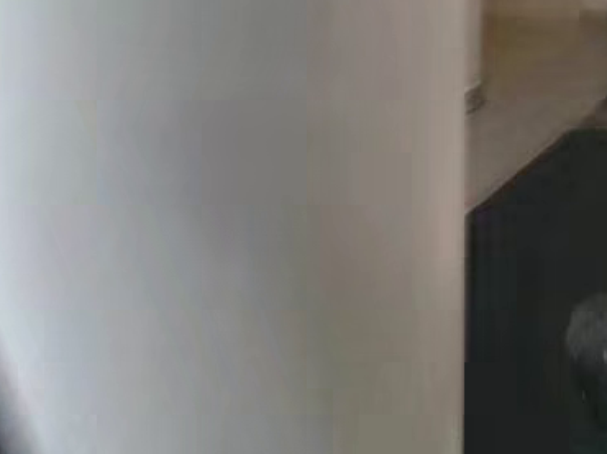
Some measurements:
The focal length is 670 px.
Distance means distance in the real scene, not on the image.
Input: So how far is pixel (197, 45) from pixel (100, 449)? Tell me briefly.
Output: Approximately 0.039 m.
Input: How far apart, point to point, are pixel (319, 390) and pixel (59, 208)? Answer in a sentence.
Output: I get 0.028 m.
Input: Work out how far pixel (319, 390) is from the camera's viewpoint. Answer in a sentence.
Output: I'd say 0.063 m.
